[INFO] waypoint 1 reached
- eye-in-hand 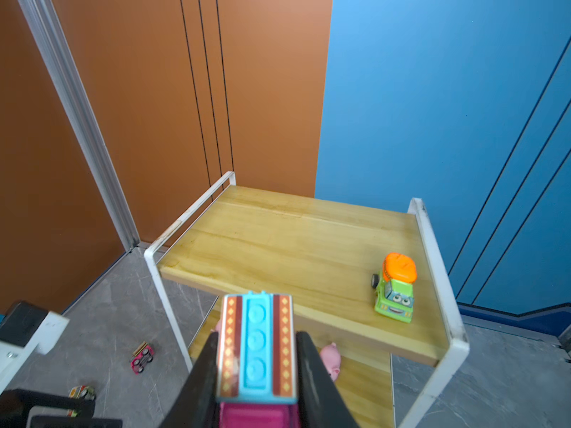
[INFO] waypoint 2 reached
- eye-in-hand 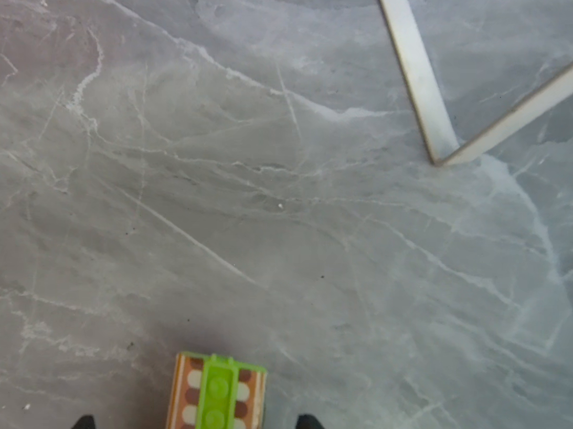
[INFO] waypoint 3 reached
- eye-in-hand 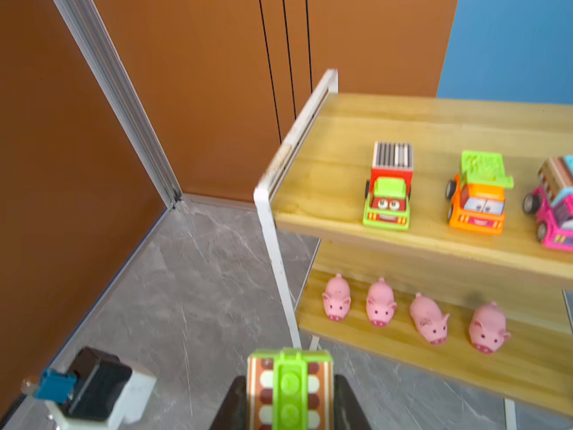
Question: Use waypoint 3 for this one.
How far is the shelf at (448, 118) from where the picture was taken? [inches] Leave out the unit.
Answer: 11

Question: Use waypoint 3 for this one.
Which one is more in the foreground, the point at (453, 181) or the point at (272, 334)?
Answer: point at (453, 181)

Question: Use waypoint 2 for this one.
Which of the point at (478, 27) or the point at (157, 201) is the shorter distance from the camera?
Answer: point at (157, 201)

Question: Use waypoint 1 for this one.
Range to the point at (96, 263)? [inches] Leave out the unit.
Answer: 27

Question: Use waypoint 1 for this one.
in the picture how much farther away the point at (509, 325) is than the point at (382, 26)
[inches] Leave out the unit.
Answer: 10

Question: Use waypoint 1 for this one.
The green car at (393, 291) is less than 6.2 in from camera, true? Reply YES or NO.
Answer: NO.

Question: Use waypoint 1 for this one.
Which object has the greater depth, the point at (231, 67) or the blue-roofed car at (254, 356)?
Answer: point at (231, 67)

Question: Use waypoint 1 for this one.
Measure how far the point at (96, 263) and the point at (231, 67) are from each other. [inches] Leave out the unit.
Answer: 26

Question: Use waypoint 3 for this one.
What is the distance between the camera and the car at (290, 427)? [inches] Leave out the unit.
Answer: 3

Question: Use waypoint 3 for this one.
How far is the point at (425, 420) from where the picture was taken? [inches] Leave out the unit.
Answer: 16

